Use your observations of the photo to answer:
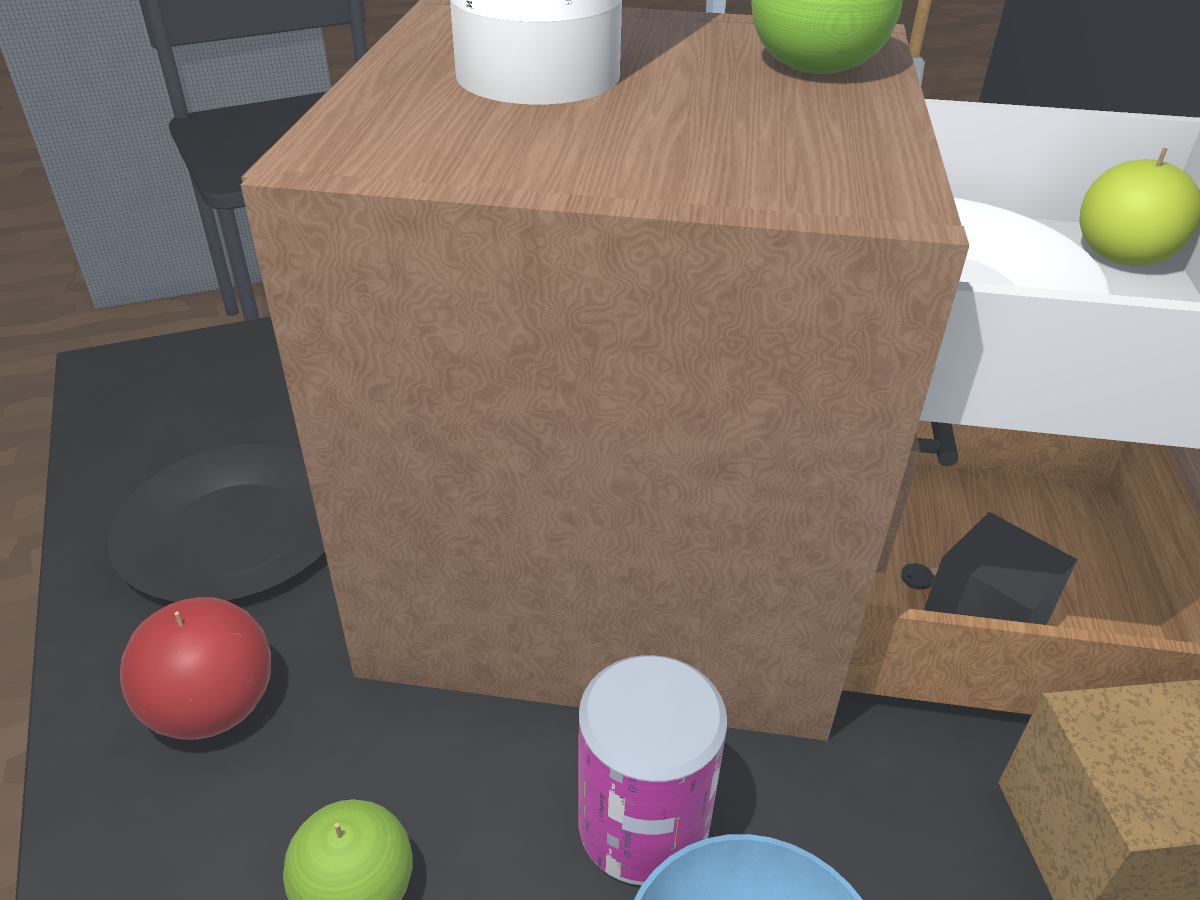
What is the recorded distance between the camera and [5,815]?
4.287 ft

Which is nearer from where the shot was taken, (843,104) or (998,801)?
(843,104)

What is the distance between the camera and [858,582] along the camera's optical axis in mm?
514

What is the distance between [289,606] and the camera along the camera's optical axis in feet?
2.229

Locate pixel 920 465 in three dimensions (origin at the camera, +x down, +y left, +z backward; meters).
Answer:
(0.012, -0.253, -0.777)

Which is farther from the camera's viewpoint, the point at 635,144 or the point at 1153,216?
the point at 1153,216

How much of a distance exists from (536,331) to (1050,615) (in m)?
0.417

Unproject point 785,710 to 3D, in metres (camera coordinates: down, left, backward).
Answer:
(0.157, -0.112, -0.591)

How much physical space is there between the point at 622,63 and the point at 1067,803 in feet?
1.513

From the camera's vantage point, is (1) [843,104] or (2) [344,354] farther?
(1) [843,104]

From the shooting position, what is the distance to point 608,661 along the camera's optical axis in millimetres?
586

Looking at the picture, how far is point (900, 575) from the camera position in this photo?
685 millimetres

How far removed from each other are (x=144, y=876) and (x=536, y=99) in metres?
0.462

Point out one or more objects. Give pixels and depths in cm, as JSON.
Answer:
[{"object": "can", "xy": [647, 763], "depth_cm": 46.6}, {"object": "block", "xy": [1000, 575], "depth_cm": 60.4}]

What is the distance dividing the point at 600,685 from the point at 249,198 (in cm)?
28.4

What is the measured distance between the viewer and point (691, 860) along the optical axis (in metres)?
0.510

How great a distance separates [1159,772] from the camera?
491 mm

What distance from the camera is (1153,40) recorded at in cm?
90.3
